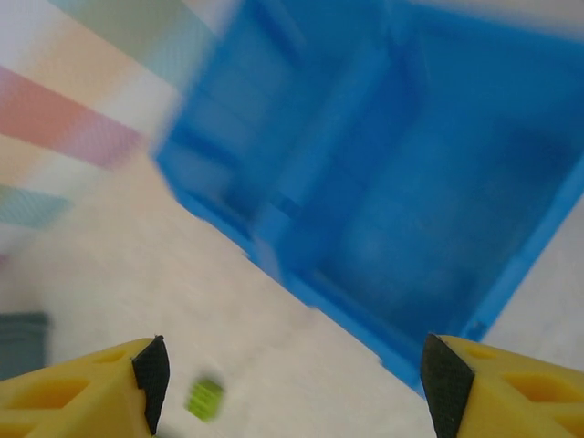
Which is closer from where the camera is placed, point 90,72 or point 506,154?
point 506,154

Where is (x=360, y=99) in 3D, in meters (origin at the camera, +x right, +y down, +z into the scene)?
(0.054, -0.089, 0.262)

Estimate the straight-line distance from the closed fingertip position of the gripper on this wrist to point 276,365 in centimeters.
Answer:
29.6

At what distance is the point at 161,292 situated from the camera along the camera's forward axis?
448 millimetres

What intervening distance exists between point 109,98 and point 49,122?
0.257 ft

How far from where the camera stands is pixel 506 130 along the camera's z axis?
30.7 cm

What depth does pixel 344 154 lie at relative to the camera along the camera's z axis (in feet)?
0.926

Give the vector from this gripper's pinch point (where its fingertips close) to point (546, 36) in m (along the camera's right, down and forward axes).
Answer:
(0.150, -0.143, 0.116)

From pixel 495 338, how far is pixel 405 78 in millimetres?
224

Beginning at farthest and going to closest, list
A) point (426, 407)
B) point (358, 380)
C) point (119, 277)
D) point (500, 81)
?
point (119, 277)
point (358, 380)
point (426, 407)
point (500, 81)

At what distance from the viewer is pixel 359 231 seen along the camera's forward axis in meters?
0.348

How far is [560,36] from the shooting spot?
20.5 cm

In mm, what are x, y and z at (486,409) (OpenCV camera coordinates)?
(36, 34, 64)

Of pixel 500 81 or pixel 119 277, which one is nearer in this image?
pixel 500 81

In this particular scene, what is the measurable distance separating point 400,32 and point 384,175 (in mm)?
128

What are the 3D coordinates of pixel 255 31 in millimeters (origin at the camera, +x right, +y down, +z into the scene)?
(-31, -183, 345)

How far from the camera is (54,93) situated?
40.7 centimetres

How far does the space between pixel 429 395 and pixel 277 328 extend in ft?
0.964

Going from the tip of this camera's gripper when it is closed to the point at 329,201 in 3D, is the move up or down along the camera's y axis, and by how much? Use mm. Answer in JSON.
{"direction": "up", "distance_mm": 51}

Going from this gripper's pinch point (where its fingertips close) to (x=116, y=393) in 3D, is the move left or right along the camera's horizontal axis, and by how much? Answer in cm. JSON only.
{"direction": "left", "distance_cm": 3.4}

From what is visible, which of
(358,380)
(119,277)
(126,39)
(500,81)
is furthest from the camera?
(119,277)

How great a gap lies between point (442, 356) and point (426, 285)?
9.88 inches

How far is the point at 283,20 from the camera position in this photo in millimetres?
353

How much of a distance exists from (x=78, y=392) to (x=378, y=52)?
26.5 cm

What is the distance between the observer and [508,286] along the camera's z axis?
19.6 cm

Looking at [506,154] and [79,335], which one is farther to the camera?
[79,335]

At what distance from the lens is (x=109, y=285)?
1.608 feet
